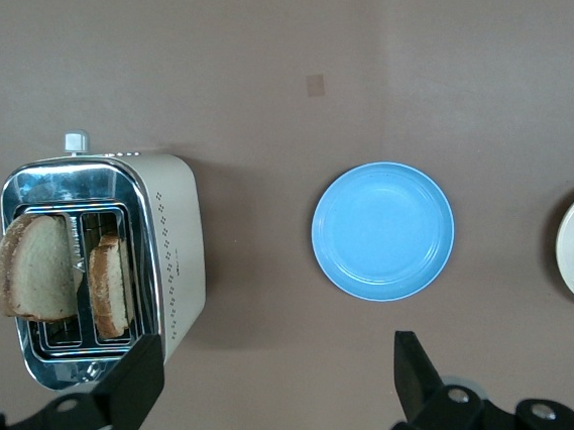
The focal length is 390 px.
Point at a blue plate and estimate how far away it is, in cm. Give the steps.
Position in the image: (381, 223)
Endpoints: (333, 281), (433, 181)
Size in the image = √((433 − 333)² + (281 − 181)²) = 141 px
Actual size ≈ 19.8 cm
Distance from the camera = focal length × actual size / size in the image = 390 × 19.8 / 141 = 54.8 cm
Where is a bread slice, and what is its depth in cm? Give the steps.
Position in the image: (32, 278)
Endpoints: (33, 214), (33, 320)
Size in the image = 320 − 214 = 106 px
Actual size ≈ 10.0 cm
Distance from the camera = focal length × actual size / size in the image = 390 × 10.0 / 106 = 36.8 cm
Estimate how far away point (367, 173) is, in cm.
54.4
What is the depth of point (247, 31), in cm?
53.8
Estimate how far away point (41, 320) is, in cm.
37.9
